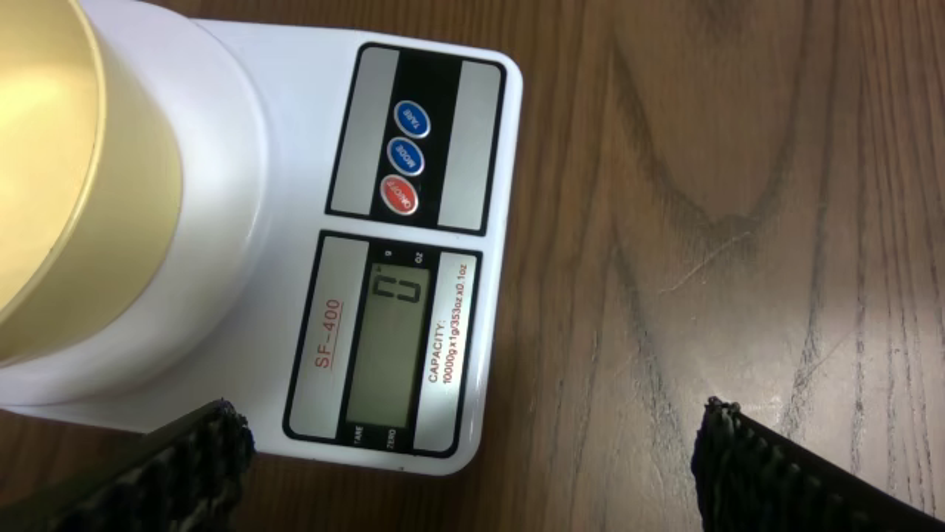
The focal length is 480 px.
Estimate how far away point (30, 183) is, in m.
0.160
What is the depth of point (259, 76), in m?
0.177
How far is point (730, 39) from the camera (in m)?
0.195
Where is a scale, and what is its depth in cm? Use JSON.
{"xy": [346, 127], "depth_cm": 17.2}
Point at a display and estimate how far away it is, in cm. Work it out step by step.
Position in the image: (394, 305)
Edge pixels: (375, 424), (401, 267)
Apparent size = sqrt((401 - 375)**2 + (424 - 267)**2) = 159 px
True size ~ 5.2 cm
Distance from the camera = focal length * true size / apparent size = 480 * 5.2 / 159 = 15.7 cm
